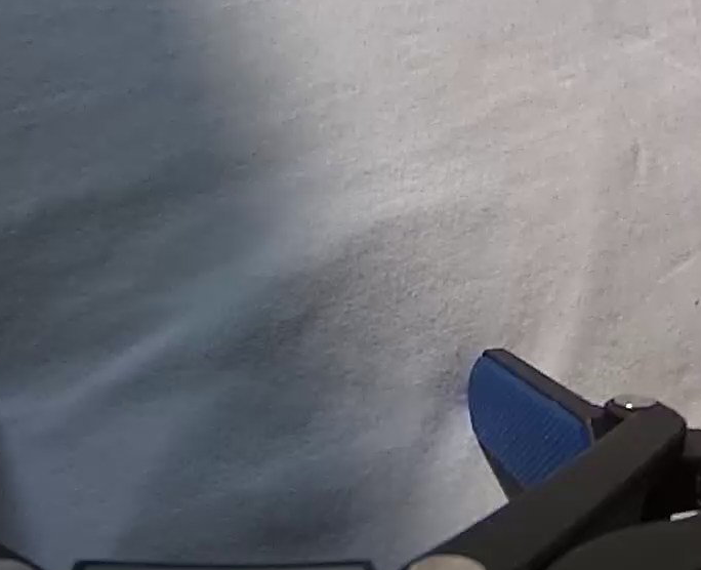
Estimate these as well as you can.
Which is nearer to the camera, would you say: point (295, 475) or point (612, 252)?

point (295, 475)

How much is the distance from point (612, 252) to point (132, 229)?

4.4 inches

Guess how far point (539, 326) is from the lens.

6.6 inches

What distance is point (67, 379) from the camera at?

5.6 inches

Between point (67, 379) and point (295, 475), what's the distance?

1.9 inches

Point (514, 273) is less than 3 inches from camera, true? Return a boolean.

false

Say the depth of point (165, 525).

5.4 inches

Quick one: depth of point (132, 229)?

6.1 inches

